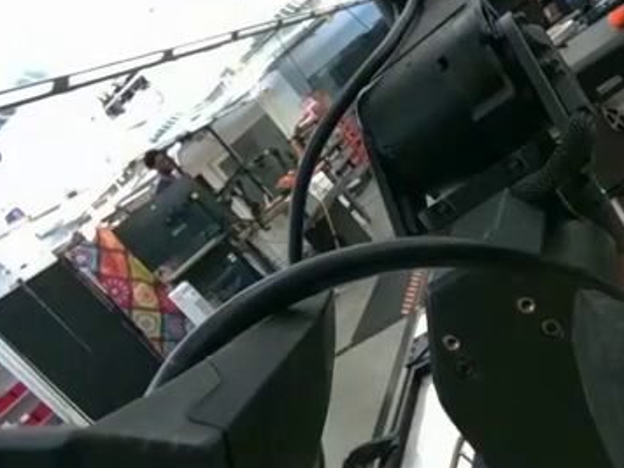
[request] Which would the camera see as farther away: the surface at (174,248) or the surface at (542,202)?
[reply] Comparing the surface at (174,248) with the surface at (542,202), the object at greater depth is the surface at (174,248).
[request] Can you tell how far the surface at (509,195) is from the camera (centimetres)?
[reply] The surface at (509,195) appears at a camera distance of 18.5 cm.
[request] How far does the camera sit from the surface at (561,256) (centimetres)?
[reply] From where the picture was taken, the surface at (561,256) is about 15.9 cm away.
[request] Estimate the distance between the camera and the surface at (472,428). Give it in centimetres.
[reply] The surface at (472,428) appears at a camera distance of 15.0 cm.
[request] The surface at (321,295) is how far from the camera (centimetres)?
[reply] Along the camera's viewing axis, the surface at (321,295) is 10.1 cm out.
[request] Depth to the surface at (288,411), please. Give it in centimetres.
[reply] The depth at the surface at (288,411) is 7.8 cm.
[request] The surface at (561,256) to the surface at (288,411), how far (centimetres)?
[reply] A string stretched from the surface at (561,256) to the surface at (288,411) would measure 11.2 cm.
